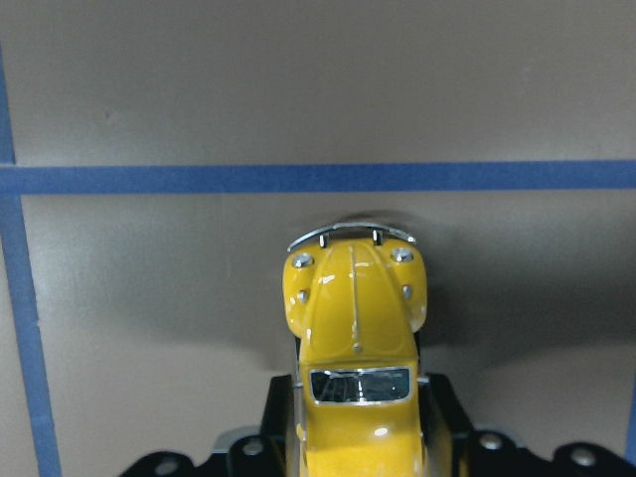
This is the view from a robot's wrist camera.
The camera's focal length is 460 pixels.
From the lens, the small glossy yellow beetle car at [353, 317] is about 13.9 centimeters away.
In camera coordinates, the spot at [296, 112] has a depth of 16.2 centimeters.
The distance of the spot at [30, 391] from the small glossy yellow beetle car at [353, 317] is about 14.2 centimeters.
The distance from the spot at [265, 382] to the spot at [72, 331] is 7.9 centimeters.
Of the spot at [72, 331] and the spot at [280, 44], the one with the larger depth is the spot at [72, 331].
The distance between the lens and the spot at [30, 391] is 18.7 centimeters.
The spot at [265, 382] is farther from the camera than the spot at [212, 30] by 2.6 centimeters.
